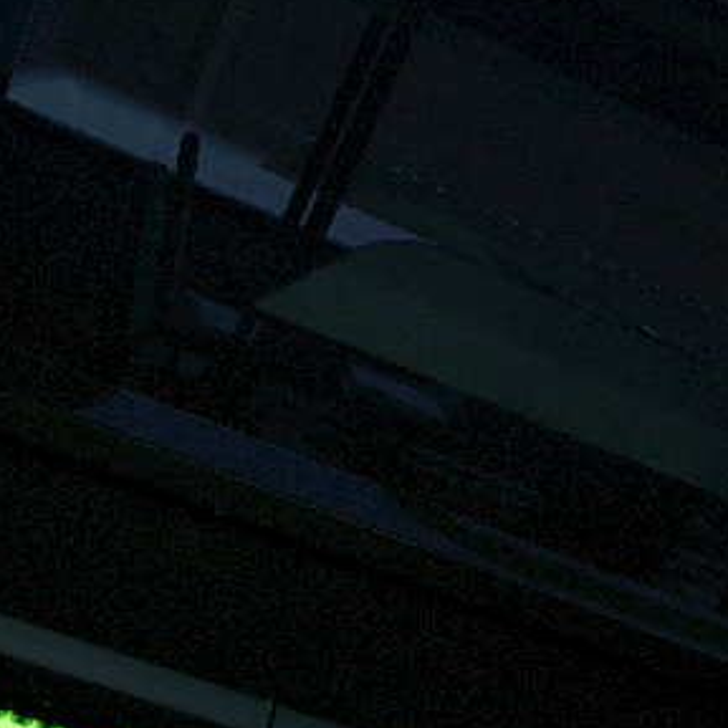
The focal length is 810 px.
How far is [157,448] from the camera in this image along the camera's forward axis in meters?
1.27

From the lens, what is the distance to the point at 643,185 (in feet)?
27.7

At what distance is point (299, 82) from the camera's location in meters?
24.1

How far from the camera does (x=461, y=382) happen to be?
5.15ft

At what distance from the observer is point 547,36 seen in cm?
213

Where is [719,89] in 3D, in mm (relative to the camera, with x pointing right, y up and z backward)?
(935, 733, -2183)

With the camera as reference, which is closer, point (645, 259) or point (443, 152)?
point (443, 152)

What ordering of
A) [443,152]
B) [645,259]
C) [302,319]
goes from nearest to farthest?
[302,319] < [443,152] < [645,259]

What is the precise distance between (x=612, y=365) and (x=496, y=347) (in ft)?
0.76

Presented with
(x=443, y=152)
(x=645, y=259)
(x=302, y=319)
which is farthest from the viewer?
(x=645, y=259)

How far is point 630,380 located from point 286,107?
80.1ft

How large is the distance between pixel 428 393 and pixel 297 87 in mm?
22303

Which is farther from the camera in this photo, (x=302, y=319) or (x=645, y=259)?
(x=645, y=259)

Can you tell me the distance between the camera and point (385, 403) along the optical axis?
3.28 meters

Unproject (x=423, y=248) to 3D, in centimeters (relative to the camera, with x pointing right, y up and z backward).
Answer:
(10, 21, -147)

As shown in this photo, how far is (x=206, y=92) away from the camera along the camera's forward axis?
24.0 meters

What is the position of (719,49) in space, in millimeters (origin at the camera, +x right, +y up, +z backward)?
(850, 763, -1976)

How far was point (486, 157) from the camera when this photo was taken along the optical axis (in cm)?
2568

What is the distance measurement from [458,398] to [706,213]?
20.7 ft

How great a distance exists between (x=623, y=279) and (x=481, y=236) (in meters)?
0.73

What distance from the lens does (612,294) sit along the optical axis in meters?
3.98

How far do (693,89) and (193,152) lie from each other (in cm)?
167
